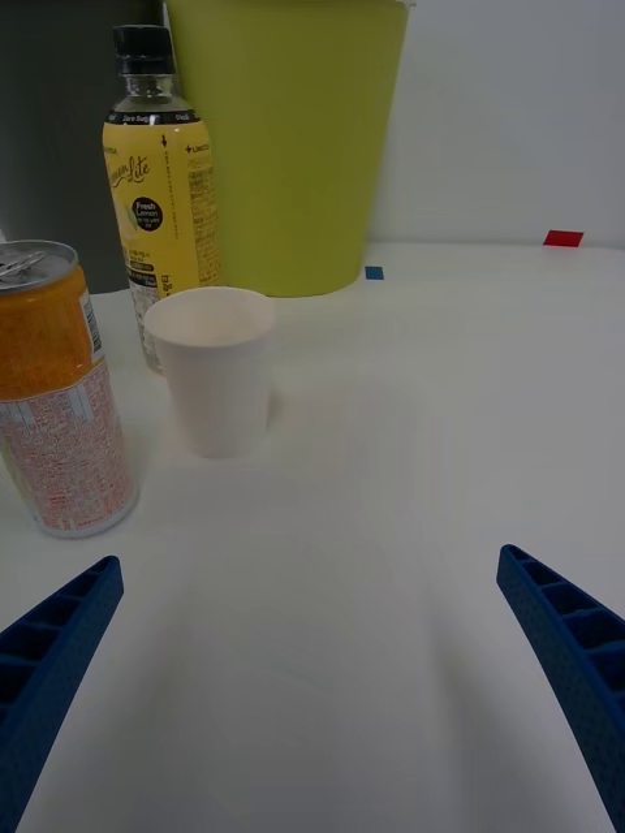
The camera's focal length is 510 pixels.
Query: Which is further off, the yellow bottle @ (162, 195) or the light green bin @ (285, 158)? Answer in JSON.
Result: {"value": "light green bin"}
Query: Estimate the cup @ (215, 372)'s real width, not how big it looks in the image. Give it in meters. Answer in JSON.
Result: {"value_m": 0.058}
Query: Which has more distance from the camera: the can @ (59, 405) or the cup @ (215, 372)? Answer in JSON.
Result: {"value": "cup"}
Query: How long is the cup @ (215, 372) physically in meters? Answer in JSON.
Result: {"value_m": 0.099}
